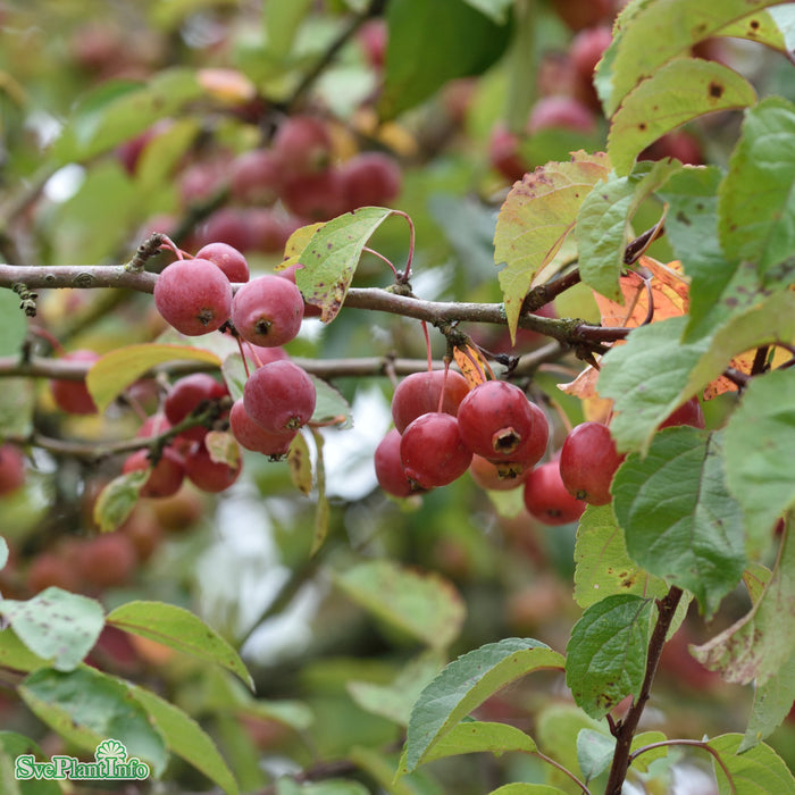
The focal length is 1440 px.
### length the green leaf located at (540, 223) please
About 2.1 inches

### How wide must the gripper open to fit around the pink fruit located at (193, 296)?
About 0.8 inches

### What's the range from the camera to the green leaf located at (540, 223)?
About 16.1 inches

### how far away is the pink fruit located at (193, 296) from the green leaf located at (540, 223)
About 3.9 inches

